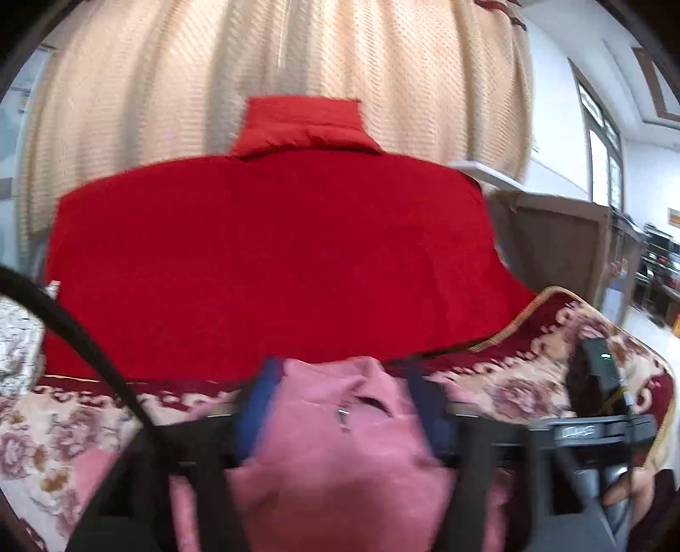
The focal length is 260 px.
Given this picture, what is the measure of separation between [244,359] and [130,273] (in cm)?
32.3

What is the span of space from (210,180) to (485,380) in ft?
2.359

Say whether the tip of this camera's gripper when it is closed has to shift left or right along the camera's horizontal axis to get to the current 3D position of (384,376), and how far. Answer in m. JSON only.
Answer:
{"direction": "right", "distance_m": 0.070}

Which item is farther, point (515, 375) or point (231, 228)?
point (231, 228)

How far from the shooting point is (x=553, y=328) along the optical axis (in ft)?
1.538

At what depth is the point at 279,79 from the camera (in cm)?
69.2

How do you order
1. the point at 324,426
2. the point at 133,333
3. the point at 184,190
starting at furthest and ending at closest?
the point at 184,190, the point at 133,333, the point at 324,426

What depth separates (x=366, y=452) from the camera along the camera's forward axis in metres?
0.236

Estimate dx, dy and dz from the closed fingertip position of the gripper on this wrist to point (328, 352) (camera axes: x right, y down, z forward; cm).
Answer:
(-1.9, 7.9, 35.2)

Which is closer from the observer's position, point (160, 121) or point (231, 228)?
point (231, 228)

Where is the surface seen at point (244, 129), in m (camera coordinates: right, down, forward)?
(-0.270, -0.465, 0.605)

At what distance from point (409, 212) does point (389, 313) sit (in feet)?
0.857

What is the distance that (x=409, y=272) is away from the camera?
1.822 ft

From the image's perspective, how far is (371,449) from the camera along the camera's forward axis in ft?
0.792

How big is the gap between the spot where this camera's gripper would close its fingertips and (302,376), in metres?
0.260

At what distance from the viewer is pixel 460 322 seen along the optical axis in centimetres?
54.1

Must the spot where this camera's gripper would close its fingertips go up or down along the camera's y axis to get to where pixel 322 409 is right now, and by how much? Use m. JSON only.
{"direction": "down", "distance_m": 0.118}

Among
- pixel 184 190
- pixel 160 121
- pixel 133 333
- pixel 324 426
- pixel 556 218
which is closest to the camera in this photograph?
pixel 324 426

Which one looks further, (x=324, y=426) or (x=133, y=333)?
(x=133, y=333)

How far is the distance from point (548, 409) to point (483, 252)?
47.8 centimetres

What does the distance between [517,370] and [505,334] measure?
15.8 centimetres

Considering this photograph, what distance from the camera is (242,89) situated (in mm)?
662

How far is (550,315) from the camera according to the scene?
49.3 cm

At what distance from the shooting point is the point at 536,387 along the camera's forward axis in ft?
1.185

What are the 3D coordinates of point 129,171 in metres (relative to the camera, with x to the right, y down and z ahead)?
(-0.576, -0.331, 0.485)

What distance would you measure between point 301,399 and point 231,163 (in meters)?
0.550

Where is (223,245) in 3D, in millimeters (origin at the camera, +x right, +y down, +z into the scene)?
(-239, -96, 499)
